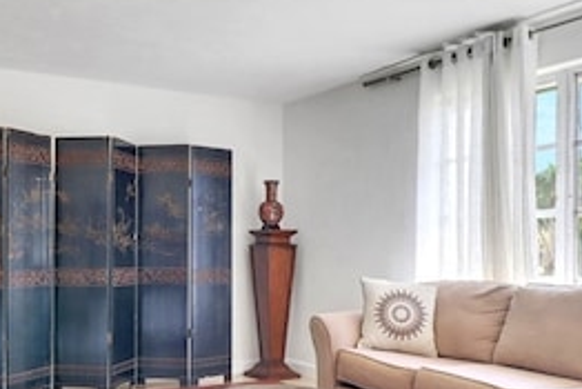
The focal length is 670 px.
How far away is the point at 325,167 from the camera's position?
5.51 meters

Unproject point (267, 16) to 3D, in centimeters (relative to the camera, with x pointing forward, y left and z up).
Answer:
(382, 15, 94)

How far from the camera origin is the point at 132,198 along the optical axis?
485 centimetres

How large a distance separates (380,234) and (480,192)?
3.41 ft

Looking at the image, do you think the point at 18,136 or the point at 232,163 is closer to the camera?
the point at 18,136

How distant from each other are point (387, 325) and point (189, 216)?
192cm

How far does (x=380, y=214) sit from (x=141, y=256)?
1780 millimetres

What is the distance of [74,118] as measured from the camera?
195 inches

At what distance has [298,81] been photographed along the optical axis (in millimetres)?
5251

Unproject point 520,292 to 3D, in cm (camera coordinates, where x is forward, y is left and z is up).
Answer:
(352, -116, -52)

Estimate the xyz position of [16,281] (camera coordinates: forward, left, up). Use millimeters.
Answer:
(4179, 1793, -563)

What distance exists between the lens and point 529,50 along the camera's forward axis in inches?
157

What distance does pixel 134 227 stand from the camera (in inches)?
191

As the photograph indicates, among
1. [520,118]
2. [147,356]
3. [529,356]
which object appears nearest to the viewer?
[529,356]

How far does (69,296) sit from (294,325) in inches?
80.1

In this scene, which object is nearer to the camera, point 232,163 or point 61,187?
point 61,187

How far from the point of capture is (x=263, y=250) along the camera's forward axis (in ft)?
17.6

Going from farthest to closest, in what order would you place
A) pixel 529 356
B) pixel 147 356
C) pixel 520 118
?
pixel 147 356
pixel 520 118
pixel 529 356

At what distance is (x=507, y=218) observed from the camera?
3.87 meters

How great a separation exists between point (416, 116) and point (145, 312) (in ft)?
7.73

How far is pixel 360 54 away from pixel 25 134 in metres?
2.25

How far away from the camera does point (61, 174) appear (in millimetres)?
4572
